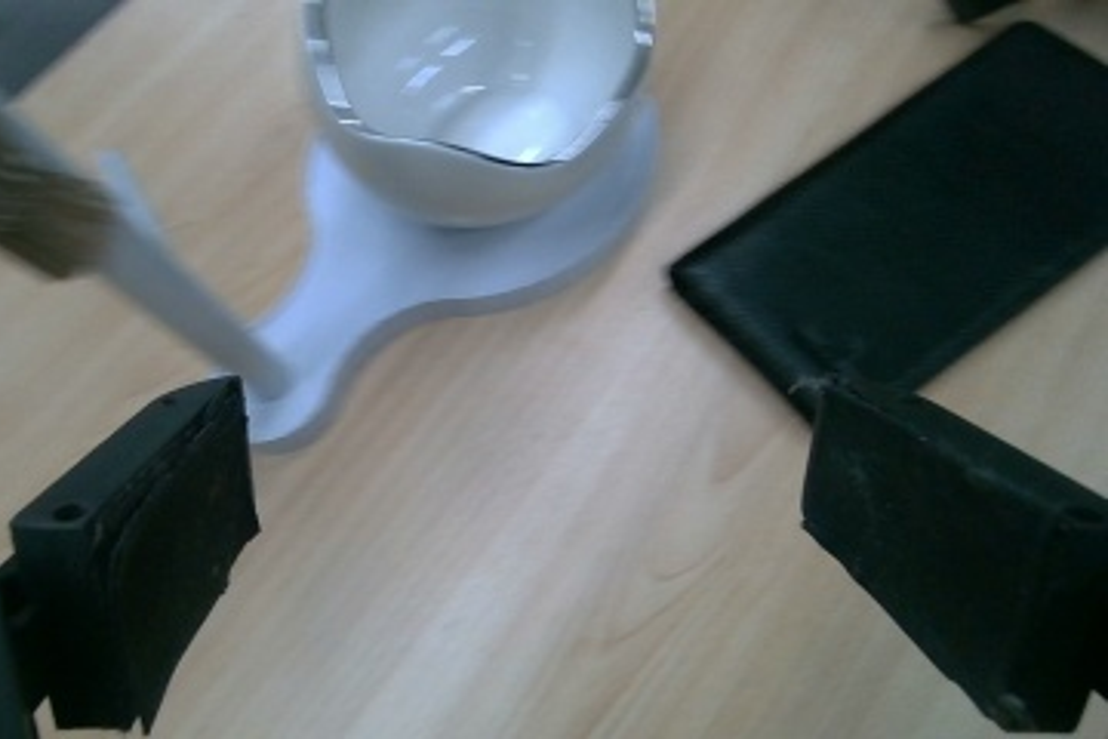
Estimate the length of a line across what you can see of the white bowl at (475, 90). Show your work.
Physical span ≈ 11.0 cm
Edge pixels: (318, 113), (626, 113)
Apparent span = 626 − 318 = 308 px
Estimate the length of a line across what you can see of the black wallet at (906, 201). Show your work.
Physical span ≈ 9.3 cm
Edge pixels: (858, 133), (995, 327)
Apparent span = √((995 − 858)² + (327 − 133)²) = 237 px
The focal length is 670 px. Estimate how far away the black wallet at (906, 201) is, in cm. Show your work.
Depth = focal length × physical span ÷ apparent span = 670 × 9.3 ÷ 237 = 26.3 cm
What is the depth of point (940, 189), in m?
0.259
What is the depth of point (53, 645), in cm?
6.5
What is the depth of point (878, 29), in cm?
31.4
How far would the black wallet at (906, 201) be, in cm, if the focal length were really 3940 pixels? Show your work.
Depth = focal length × physical span ÷ apparent span = 3940 × 9.3 ÷ 237 = 154.6 cm
